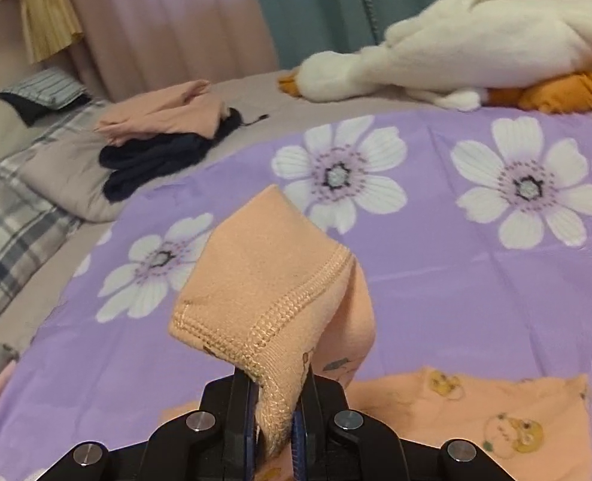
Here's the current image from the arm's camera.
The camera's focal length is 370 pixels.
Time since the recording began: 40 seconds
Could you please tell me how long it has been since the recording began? It has been 40 seconds since the recording began.
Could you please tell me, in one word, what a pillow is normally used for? Sleeping
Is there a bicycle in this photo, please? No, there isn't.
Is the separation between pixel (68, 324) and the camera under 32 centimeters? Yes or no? no
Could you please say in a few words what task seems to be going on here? Handling or folding clothes
